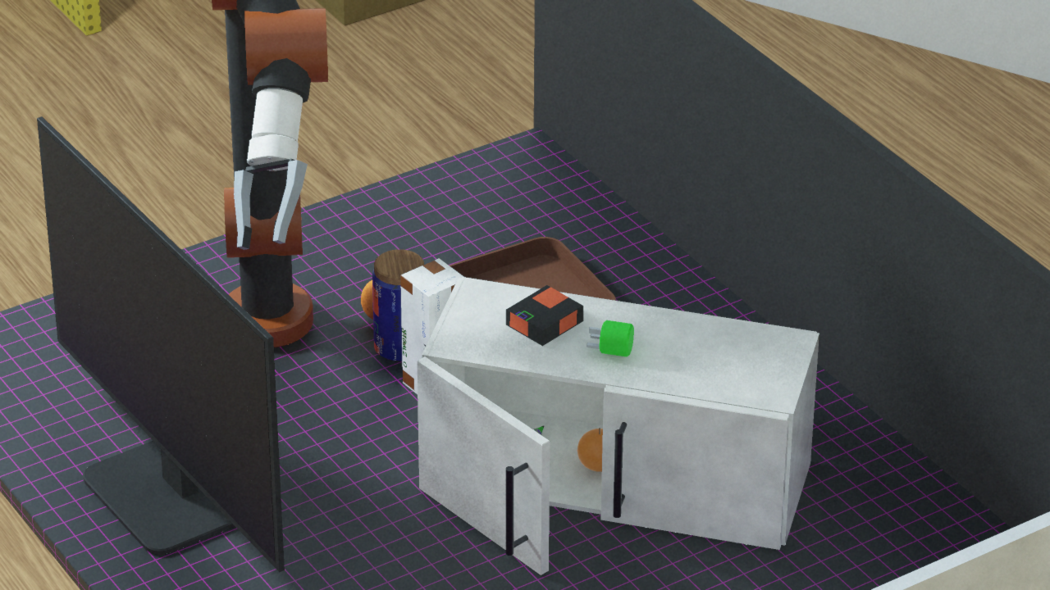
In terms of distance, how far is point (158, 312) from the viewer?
4.48m

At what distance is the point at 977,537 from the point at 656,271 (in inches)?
29.48

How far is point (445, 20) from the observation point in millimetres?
7511

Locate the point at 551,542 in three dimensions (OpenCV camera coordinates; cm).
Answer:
(3.6, 33.5, 460.1)

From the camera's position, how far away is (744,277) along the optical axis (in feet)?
16.52

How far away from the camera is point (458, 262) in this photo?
507.7cm

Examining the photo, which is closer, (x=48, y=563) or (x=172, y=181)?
(x=48, y=563)

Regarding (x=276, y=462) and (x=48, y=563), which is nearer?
(x=276, y=462)

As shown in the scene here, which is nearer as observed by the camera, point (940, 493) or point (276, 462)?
point (276, 462)

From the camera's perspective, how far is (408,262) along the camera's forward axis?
487.2 cm

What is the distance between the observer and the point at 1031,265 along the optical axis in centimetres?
440.9

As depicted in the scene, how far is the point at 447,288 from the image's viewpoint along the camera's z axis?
4.75 m

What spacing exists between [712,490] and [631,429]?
13.9cm

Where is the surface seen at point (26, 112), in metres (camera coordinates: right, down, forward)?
(-1.053, -0.386, 7.199)

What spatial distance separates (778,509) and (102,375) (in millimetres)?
960

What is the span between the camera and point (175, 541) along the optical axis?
458.5 cm

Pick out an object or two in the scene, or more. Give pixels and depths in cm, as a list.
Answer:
- plug [613,338]: 454.5 cm

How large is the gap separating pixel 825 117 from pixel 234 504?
3.212ft
